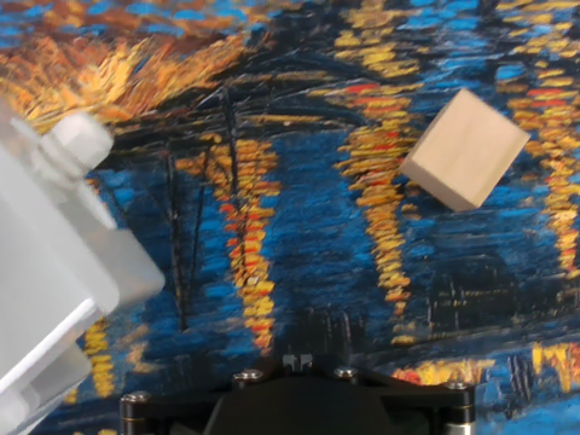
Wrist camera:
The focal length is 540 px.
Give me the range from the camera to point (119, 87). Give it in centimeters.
The depth is 45.6 cm.
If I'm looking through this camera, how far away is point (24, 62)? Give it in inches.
The camera is 18.1 in from point (24, 62).
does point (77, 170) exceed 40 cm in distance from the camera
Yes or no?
No
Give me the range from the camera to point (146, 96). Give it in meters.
Estimated at 0.455 m.
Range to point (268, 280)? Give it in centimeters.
Maybe 44.7 cm.
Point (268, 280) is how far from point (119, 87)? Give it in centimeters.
It's about 20.2 cm.
